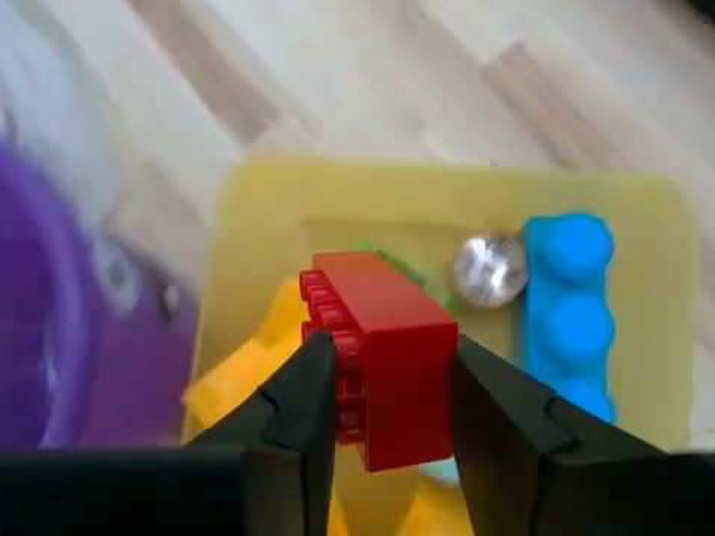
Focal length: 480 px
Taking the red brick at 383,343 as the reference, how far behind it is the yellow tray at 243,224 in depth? 13.0 cm
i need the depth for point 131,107 30.4 cm
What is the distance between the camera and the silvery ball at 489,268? 20.9 cm
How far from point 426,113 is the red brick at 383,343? 20.6 cm
